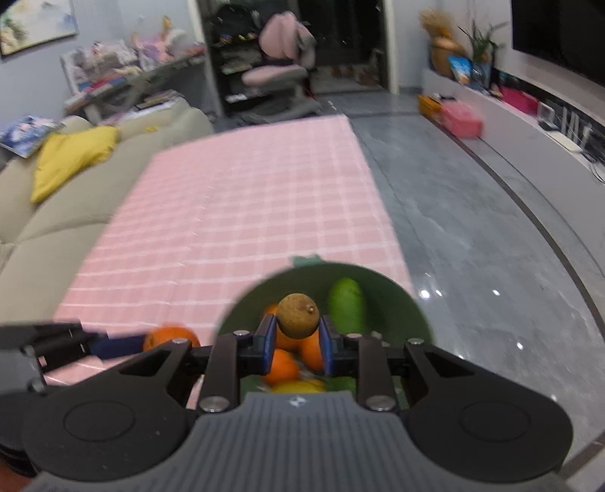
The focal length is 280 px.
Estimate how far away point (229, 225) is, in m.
0.491
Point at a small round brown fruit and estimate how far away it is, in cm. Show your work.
Pixel: (297, 310)
Opposite edges: (298, 293), (298, 339)
Apparent span = 339 − 293 = 46 px
True span ≈ 2.3 cm
Depth = focal length × true span ÷ apparent span = 280 × 2.3 ÷ 46 = 14.0 cm
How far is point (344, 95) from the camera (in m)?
2.439
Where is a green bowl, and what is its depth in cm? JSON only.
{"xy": [393, 315], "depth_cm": 26.5}
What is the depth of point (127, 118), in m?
1.219
